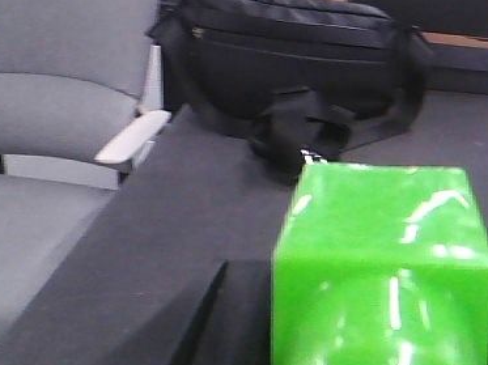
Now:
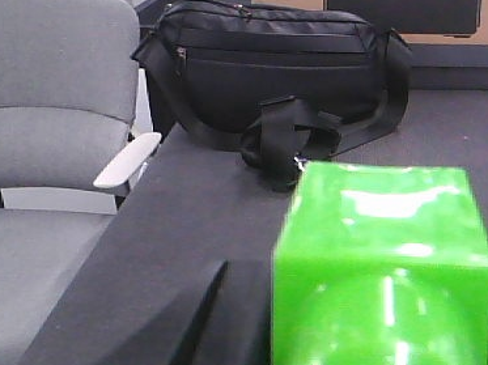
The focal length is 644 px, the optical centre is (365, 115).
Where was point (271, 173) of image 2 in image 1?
[278, 164]
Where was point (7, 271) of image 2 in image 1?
[5, 238]
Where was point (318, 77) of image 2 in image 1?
[334, 70]
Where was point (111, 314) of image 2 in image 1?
[103, 296]
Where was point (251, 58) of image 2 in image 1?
[268, 44]
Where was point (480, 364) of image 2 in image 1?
on the gripper
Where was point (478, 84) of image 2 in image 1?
out of view
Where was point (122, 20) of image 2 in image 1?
out of view
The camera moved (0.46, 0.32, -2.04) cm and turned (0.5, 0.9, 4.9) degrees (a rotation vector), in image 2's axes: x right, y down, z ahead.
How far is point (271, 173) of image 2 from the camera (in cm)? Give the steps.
In image 1: (278, 164)
Lens distortion: small
With the camera's turn undone = (278, 164) rotated by (-0.5, -0.9, -4.9) degrees = (272, 177)
Shift in y = 177 - 173 = 4 px, too small to triangulate
Estimated depth ~ 72.5 cm
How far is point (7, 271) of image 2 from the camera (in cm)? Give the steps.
In image 1: (5, 238)
Lens distortion: small
With the camera's turn undone = (5, 238) rotated by (-0.5, -0.9, -4.9) degrees = (3, 276)
Shift in y = 276 - 271 = 5 px, too small to triangulate
Estimated depth ~ 115.4 cm
